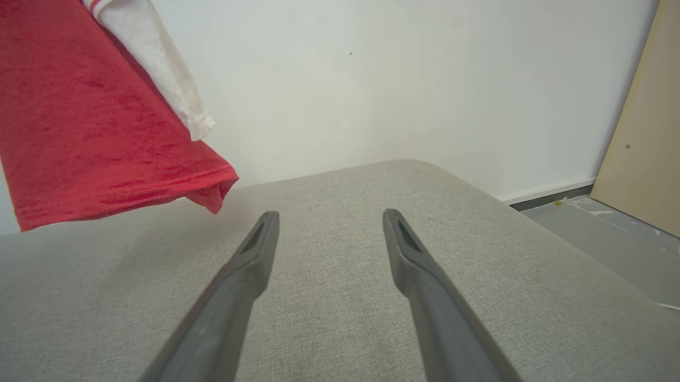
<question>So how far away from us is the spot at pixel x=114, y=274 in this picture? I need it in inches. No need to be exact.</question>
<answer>11 in</answer>
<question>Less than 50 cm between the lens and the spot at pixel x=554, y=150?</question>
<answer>nope</answer>
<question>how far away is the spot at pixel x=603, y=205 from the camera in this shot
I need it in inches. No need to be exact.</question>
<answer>33 in</answer>
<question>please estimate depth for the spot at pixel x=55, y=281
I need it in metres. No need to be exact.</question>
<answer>0.27 m</answer>
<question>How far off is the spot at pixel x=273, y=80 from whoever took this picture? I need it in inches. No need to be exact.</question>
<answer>22 in</answer>
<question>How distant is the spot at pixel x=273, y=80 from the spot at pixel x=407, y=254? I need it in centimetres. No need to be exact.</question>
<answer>57 cm</answer>
